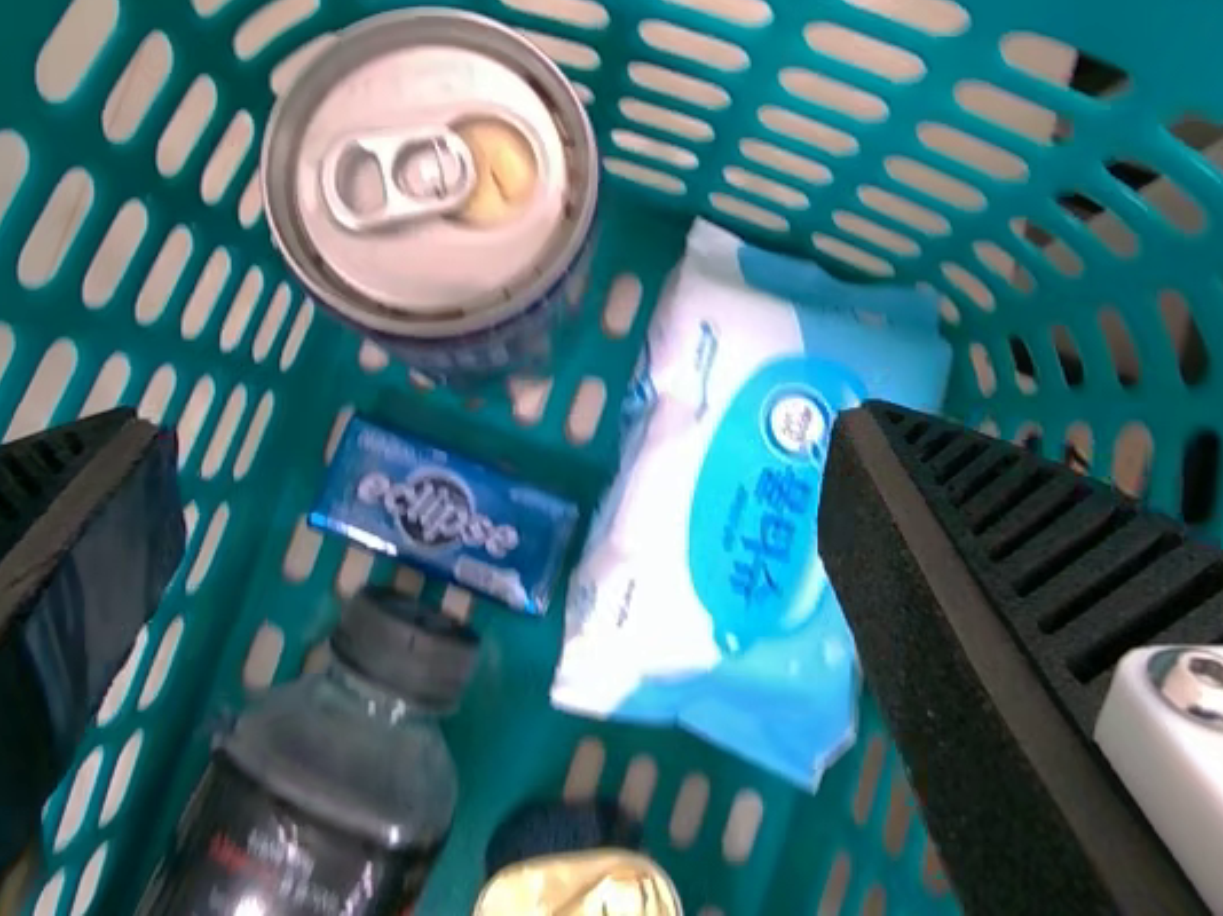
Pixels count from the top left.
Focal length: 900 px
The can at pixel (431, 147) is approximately 5.7 cm in width.
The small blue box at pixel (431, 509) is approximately 3.5 cm in width.
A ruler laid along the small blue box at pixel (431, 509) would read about 7.5 cm.
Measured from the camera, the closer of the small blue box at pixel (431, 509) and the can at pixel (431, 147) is the can.
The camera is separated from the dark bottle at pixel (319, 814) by 21.7 cm.
